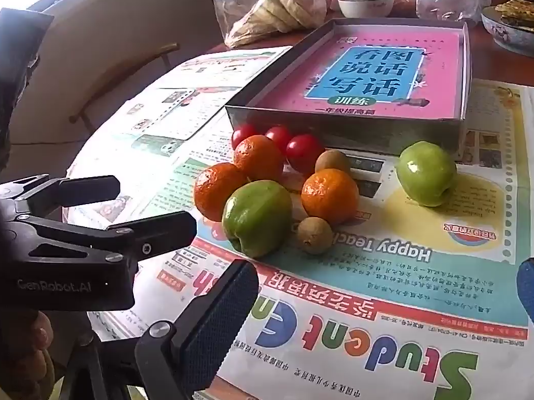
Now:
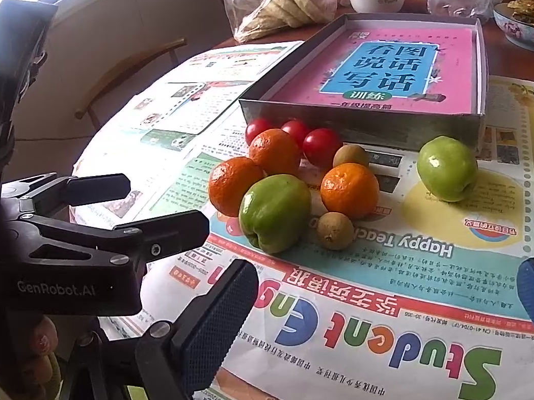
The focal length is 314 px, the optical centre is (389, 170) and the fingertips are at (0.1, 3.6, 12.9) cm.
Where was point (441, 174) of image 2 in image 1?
[420, 179]
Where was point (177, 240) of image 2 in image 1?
[167, 240]
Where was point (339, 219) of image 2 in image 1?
[317, 224]
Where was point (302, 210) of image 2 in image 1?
[283, 215]
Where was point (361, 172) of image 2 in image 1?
[340, 178]
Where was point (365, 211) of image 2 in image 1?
[345, 216]
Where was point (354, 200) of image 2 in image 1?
[334, 205]
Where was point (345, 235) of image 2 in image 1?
[323, 240]
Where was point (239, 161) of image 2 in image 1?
[223, 167]
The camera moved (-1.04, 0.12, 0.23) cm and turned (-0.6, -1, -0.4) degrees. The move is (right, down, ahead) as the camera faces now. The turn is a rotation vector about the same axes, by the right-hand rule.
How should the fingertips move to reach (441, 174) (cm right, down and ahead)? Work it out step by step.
In image 1: (420, 179)
Lens distortion: small
Without the rotation = (420, 179) rotated by (0.6, 1, 0.4) degrees = (425, 176)
Disparity in x = 425 − 441 = -16 px
Pixels from centre = 425 − 389 = 36 px
Depth = (focal length × move right − pixels from centre × move ahead) ÷ disparity = (314 × (-1.04) − 36 × 0.23) ÷ (-16) = (-326.56 − 8.28) ÷ (-16) = -334.84 ÷ (-16) = 20.9 cm
Right of the camera = (x − centre x) × depth ÷ focal length = (441 − 389) × 20.9 ÷ 314 = 3.5 cm
Down from the camera = (y − centre y) × depth ÷ focal length = (174 − 170) × 20.9 ÷ 314 = 0.3 cm
From the fingertips = (right, down, depth) − fingertips = (3.5, 0.3, 20.9) − (0.1, 3.6, 12.9) = (3.4, -3.3, 8.0) cm
Would the fingertips close on that exact spot? no
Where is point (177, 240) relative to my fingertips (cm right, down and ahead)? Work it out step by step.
In image 1: (167, 240)
Lens distortion: too large to triangulate
Estimated depth ≈ 11.4 cm
Right of the camera ≈ -9.5 cm
Down from the camera ≈ 3.1 cm
From the fingertips = (right, down, depth) − fingertips = (-9.5, 3.1, 11.4) − (0.1, 3.6, 12.9) = (-9.6, -0.5, -1.5) cm
Would the fingertips close on that exact spot? no
